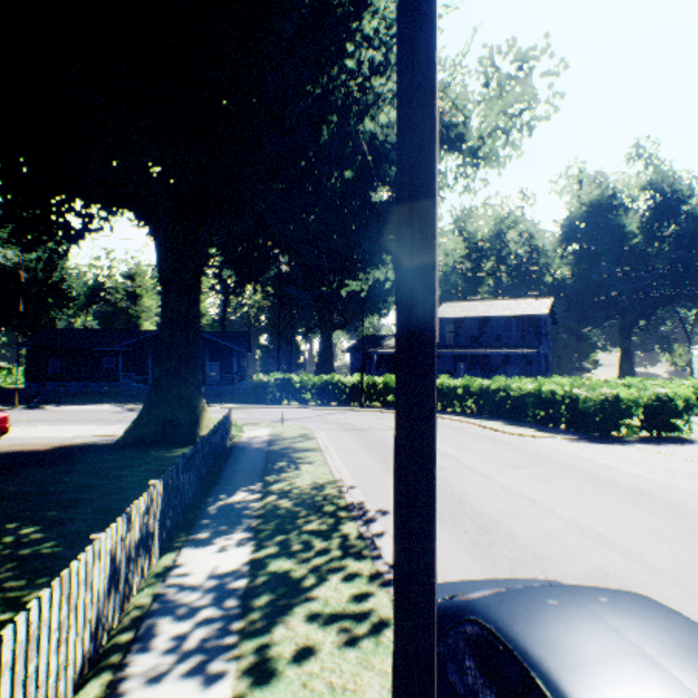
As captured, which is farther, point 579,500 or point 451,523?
point 579,500

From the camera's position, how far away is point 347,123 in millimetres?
15771

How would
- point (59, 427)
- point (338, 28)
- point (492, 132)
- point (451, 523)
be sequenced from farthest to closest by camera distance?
point (59, 427), point (492, 132), point (338, 28), point (451, 523)

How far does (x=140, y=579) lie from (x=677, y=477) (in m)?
14.2

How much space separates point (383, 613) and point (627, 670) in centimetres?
414

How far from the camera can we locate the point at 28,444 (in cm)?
1911

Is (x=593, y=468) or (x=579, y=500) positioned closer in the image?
(x=579, y=500)

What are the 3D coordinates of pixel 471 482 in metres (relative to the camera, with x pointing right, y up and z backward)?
(3.36, -3.63, -13.57)

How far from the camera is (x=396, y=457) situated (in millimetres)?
2448

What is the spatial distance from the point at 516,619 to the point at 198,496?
32.6 ft

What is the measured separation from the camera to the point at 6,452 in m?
17.5

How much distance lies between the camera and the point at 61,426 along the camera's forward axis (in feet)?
79.2

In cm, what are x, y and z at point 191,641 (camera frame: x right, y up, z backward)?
(-175, -324, -563)

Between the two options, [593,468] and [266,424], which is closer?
[593,468]

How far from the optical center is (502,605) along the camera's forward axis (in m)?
3.31

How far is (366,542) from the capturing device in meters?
8.69

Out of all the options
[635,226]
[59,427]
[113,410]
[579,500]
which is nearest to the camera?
[579,500]

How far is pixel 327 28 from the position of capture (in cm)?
1378

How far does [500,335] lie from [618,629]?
4717 cm

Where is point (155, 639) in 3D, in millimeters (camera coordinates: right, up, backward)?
(-2150, -3240, -5667)

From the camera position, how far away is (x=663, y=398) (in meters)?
22.8

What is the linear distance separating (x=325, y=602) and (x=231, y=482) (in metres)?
7.08

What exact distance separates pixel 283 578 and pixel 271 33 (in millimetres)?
13447
